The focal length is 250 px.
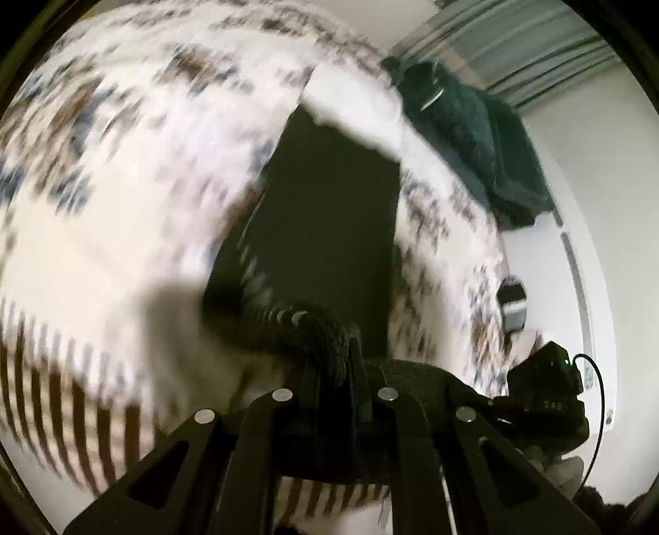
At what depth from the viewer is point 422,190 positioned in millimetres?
595

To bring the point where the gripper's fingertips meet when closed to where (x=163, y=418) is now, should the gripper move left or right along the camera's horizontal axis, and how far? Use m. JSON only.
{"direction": "left", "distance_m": 0.157}

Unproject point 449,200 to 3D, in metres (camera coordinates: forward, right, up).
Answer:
(0.685, 0.355, 0.240)

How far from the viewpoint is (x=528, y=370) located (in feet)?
0.454

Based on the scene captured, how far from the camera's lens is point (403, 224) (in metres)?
0.499

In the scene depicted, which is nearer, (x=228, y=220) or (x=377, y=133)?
(x=228, y=220)

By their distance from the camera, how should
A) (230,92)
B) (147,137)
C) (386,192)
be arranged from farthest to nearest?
(386,192) > (230,92) > (147,137)

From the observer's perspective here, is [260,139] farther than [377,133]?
No

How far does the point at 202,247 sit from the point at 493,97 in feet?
4.518

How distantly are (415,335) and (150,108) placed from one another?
53.9 cm

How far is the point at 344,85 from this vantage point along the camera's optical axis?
441 millimetres

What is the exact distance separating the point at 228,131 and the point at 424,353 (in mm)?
476

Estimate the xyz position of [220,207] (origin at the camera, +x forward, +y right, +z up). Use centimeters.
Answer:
(26.4, -12.9, 8.3)

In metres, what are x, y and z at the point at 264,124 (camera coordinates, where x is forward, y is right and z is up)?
(0.331, -0.106, 0.241)

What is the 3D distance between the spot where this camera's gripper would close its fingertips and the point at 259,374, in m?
0.150

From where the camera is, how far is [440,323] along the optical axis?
47.6 cm

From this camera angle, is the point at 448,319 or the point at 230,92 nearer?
the point at 230,92

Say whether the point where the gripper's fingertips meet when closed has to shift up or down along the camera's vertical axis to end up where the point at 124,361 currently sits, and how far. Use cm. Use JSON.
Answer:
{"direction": "down", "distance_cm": 4.0}

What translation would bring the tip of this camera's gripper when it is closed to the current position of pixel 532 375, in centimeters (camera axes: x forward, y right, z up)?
(0.3, 14.7, -3.5)

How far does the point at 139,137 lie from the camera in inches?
7.82

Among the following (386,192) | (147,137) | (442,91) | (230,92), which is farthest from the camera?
(442,91)

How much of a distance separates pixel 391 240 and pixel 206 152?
0.312 meters

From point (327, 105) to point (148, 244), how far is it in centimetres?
40.5

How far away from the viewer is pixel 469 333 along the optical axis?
0.545 meters

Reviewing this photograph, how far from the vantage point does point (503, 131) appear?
2.541 feet

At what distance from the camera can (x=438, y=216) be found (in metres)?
0.609

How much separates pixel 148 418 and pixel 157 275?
0.140 m
